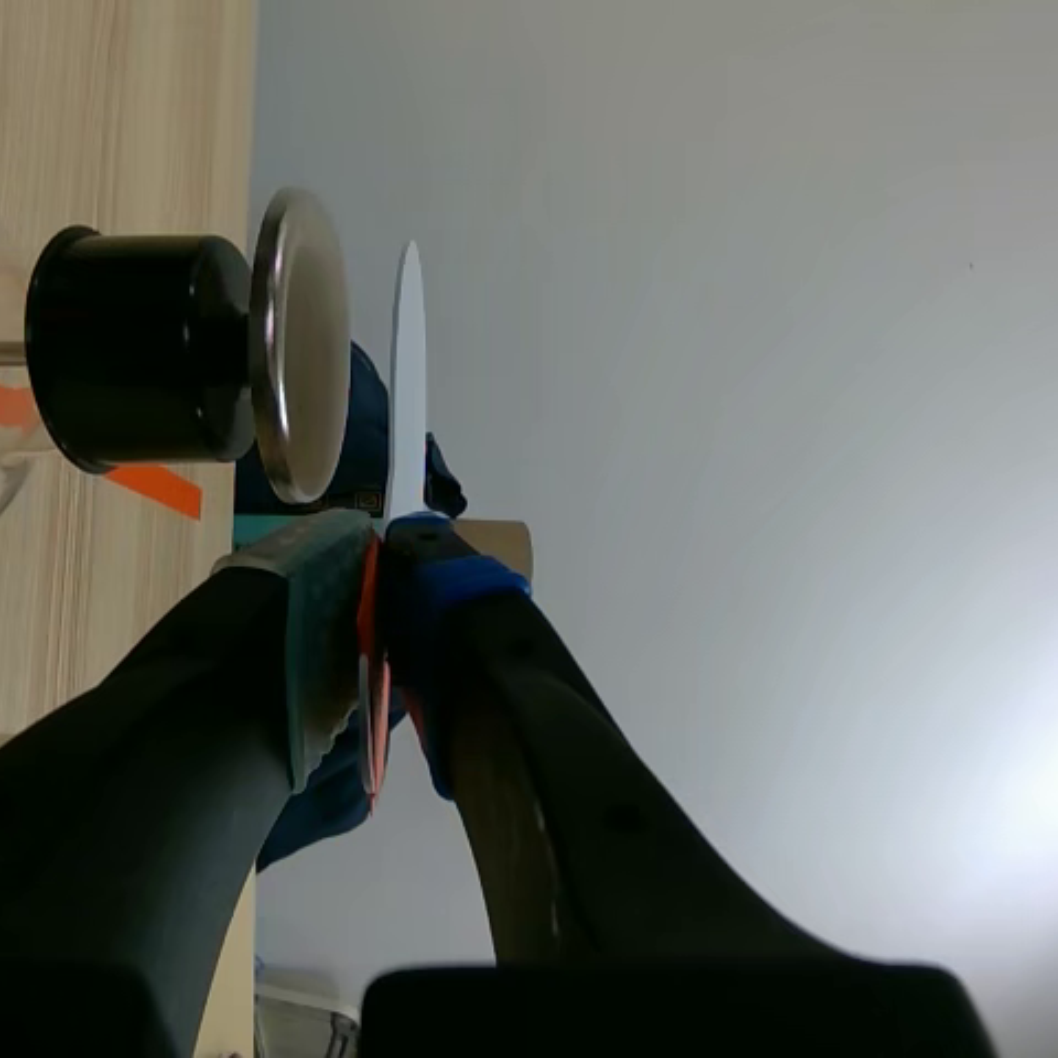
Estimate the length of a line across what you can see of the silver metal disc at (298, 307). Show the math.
Physical size: about 4.9 cm
Edge pixels: (298, 188), (298, 501)
Size in pixels = 501 - 188 = 313 px
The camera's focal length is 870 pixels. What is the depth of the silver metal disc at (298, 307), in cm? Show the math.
Distance = focal length * physical size / size in pixels = 870 * 4.9 / 313 = 13.6 cm
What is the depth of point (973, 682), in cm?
138.5
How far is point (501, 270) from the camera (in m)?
1.040
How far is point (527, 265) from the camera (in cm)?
103.6
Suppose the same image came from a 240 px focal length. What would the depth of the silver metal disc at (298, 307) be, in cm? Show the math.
Distance = focal length * physical size / size in pixels = 240 * 4.9 / 313 = 3.8 cm
